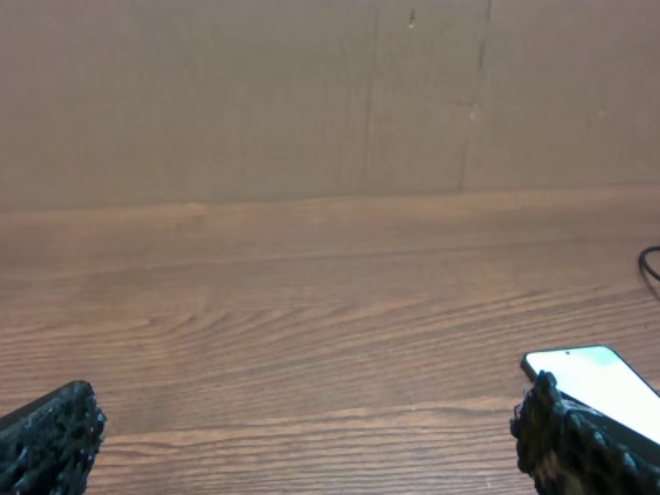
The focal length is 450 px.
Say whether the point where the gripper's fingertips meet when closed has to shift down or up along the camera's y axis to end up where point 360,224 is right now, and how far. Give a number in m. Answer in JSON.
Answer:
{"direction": "up", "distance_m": 0.062}

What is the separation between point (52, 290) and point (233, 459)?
0.269 m

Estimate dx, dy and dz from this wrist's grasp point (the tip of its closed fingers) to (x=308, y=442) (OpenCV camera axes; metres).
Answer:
(-0.010, 0.091, 0.190)

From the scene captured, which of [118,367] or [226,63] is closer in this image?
[118,367]

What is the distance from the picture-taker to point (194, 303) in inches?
16.02

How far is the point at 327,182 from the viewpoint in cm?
62.7

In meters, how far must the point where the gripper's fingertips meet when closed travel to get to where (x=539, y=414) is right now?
0.047

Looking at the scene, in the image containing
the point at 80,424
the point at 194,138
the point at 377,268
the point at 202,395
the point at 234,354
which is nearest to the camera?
the point at 80,424

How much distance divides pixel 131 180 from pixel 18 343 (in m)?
0.282

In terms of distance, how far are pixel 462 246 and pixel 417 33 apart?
270 mm

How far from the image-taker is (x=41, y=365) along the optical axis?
334 mm

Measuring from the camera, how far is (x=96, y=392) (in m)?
0.313

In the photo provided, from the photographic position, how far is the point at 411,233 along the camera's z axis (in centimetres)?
53.9

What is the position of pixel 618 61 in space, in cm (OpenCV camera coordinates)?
(39.0, -25.2, 61.1)

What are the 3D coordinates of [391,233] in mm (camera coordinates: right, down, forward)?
(73, -17, 538)

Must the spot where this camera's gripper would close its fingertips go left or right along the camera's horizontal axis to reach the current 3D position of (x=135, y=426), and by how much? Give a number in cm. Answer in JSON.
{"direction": "left", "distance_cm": 12.5}

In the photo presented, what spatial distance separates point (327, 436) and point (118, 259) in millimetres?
311

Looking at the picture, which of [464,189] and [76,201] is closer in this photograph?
[76,201]

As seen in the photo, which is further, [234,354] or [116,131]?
[116,131]

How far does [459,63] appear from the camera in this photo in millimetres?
580

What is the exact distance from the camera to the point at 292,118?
0.578 m

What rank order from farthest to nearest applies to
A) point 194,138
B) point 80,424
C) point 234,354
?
point 194,138 > point 234,354 > point 80,424

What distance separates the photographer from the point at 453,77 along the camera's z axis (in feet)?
1.926

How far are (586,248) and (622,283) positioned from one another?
74 mm

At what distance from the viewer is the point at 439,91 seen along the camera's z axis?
1.945 ft

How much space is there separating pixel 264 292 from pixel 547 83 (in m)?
0.482

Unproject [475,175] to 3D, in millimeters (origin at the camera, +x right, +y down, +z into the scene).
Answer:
(212, -106, 660)
